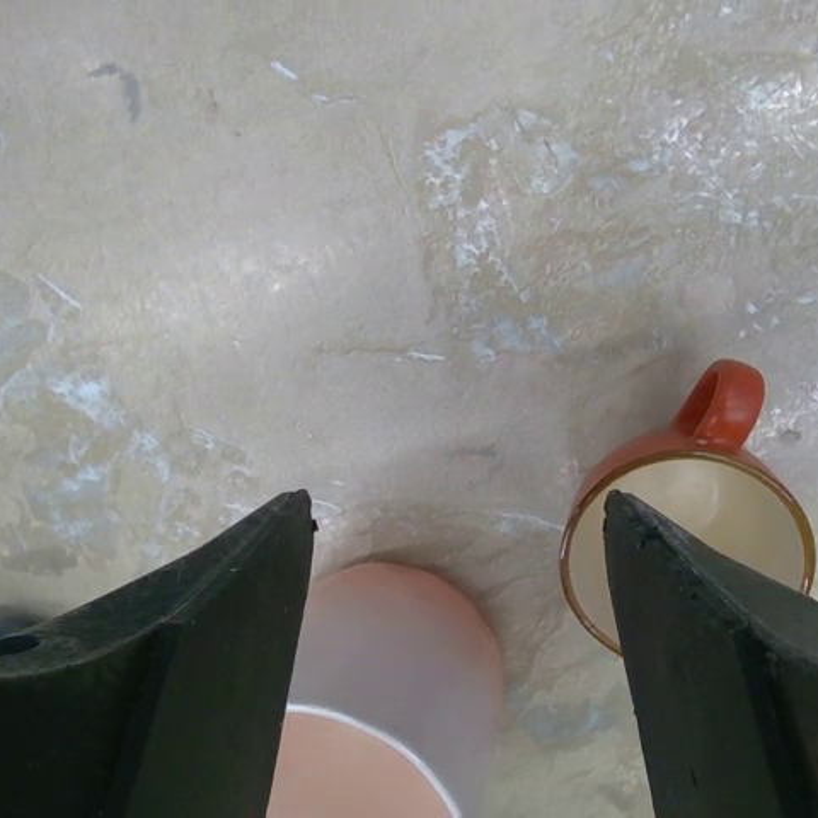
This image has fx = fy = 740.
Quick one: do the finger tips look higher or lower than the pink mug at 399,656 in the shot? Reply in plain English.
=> The finger tips are higher in the shot.
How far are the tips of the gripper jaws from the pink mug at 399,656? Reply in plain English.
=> Close to 7.7 centimetres.
